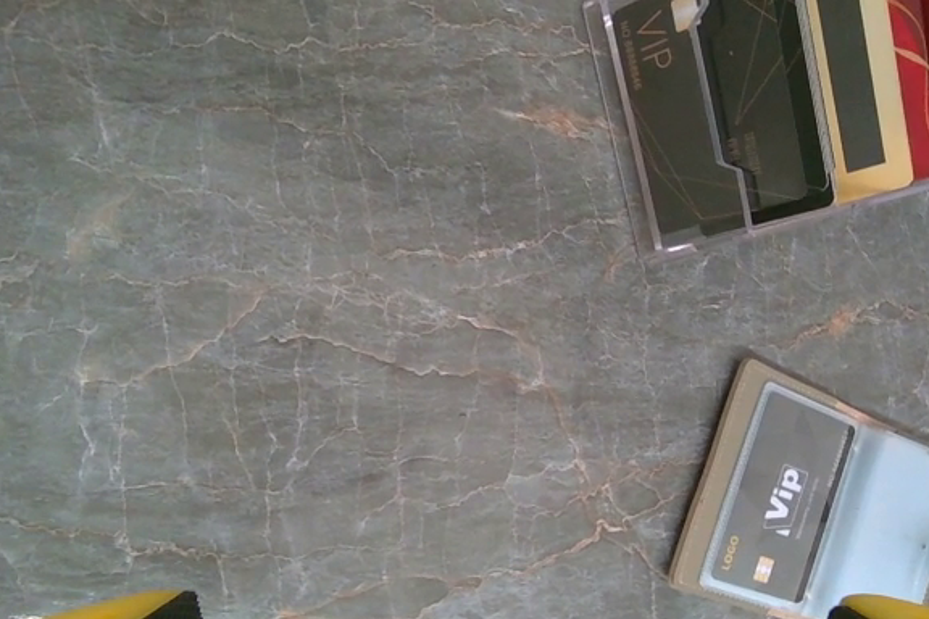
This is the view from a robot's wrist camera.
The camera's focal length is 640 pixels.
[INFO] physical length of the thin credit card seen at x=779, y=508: 8.7 cm
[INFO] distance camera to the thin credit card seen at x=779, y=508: 28.1 cm
